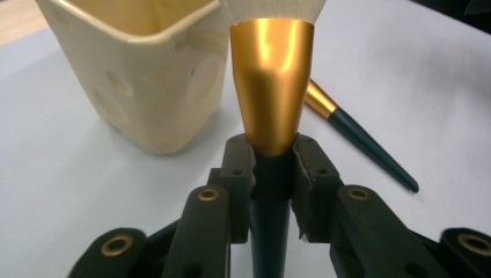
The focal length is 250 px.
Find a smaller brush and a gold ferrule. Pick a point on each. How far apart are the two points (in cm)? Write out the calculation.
Smaller brush: pixel (320, 101), depth ≈ 24.1 cm
Gold ferrule: pixel (271, 42), depth ≈ 7.3 cm
Offset across the image ≈ 6.4 cm
Depth offset = 24.1 − 7.3 = 16.8 cm
Straight-line distance = √(offset across the image² + depth offset²) = √(6.4² + 16.8²) = 18.0 cm
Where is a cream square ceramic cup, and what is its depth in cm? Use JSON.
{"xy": [145, 46], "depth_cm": 10.8}
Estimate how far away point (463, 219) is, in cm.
21.4
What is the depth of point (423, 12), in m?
0.408
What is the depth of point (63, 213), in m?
0.163
